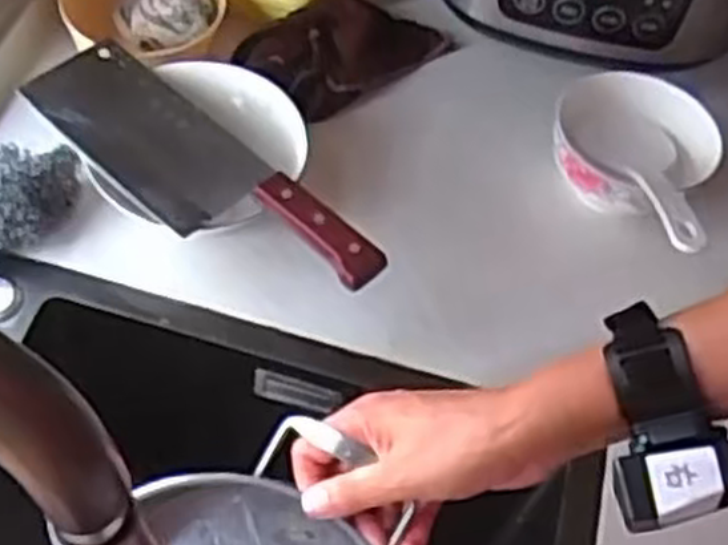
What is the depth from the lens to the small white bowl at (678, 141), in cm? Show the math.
Edge pixels: (553, 145), (724, 145)
Real span across the view: about 12.4 cm
Apparent span = 724 - 553 = 171 px
Focal length: about 1050 px
Distance = focal length * real span / apparent span = 1050 * 12.4 / 171 = 76.1 cm
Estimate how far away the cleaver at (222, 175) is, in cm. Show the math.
Edge pixels: (63, 63), (357, 291)
Real span across the view: about 24.5 cm
Apparent span = sqrt((357 - 63)^2 + (291 - 63)^2) = 372 px
Distance = focal length * real span / apparent span = 1050 * 24.5 / 372 = 69.2 cm
